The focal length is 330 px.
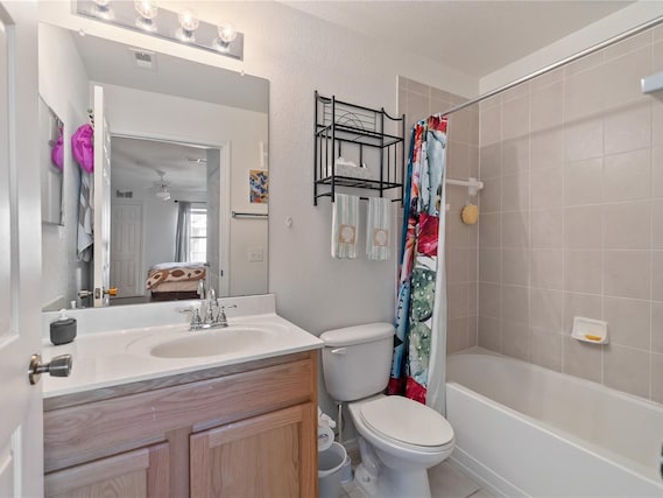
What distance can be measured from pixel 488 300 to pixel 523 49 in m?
1.68

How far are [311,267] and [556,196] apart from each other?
60.6 inches

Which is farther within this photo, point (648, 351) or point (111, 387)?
point (648, 351)

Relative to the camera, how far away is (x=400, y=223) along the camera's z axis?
207 cm

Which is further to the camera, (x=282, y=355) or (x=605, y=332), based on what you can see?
(x=605, y=332)

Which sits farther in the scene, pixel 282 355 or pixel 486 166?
pixel 486 166

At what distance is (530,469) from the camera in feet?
4.78

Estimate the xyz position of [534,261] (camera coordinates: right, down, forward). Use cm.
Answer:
(131, 8, 207)

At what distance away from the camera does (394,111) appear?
2.03m

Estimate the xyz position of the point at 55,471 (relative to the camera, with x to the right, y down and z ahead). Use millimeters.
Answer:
(-706, 571, 886)

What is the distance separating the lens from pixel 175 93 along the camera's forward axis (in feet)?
4.94

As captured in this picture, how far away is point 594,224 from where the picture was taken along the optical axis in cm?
177

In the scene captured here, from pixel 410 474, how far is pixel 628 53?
92.3 inches

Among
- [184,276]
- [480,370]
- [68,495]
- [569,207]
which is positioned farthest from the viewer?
[480,370]

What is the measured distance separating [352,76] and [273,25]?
0.48 meters

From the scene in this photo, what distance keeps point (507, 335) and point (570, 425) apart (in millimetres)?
594

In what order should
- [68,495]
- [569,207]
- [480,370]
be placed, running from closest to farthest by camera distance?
[68,495], [569,207], [480,370]

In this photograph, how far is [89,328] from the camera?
4.38 feet

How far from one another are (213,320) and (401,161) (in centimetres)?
140

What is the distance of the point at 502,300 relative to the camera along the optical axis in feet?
7.39

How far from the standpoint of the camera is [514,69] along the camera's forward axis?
221 centimetres

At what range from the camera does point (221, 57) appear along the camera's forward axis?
1.57 meters

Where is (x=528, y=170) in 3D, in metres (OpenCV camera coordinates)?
(1.29, -0.51, 2.10)
